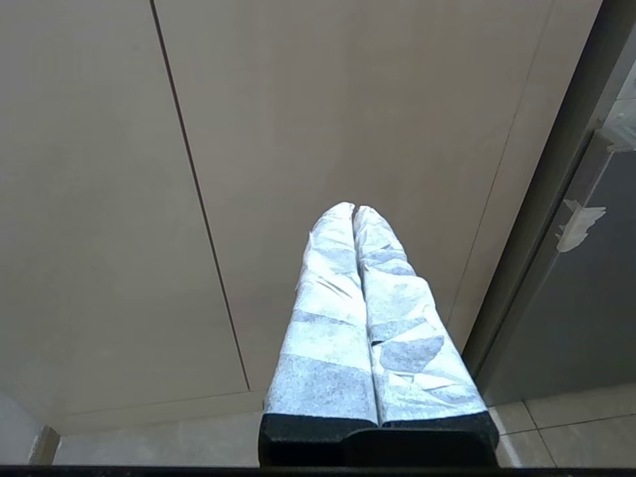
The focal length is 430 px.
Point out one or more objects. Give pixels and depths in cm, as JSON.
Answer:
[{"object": "cabinet doors", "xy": [56, 199], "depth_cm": 59.4}]

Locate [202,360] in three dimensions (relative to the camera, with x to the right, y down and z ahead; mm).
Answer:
(-247, 261, 910)

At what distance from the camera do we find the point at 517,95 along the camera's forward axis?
22.86 inches

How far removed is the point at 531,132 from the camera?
0.624m

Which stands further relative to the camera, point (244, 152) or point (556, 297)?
point (556, 297)

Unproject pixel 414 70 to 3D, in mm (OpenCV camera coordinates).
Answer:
(119, -209, 536)

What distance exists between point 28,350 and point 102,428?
1.173 feet

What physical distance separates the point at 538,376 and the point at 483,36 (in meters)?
0.795

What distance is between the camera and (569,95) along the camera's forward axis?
2.037ft

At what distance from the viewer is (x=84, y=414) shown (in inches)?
39.53

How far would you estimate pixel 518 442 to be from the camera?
103.0 centimetres

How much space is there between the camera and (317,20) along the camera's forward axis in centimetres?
48.2

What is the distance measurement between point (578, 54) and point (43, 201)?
29.25 inches

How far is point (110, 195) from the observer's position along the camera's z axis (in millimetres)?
603

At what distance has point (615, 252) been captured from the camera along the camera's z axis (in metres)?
0.698

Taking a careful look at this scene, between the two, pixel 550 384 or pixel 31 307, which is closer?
pixel 31 307

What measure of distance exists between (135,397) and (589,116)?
1.034 meters

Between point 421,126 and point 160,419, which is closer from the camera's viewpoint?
point 421,126
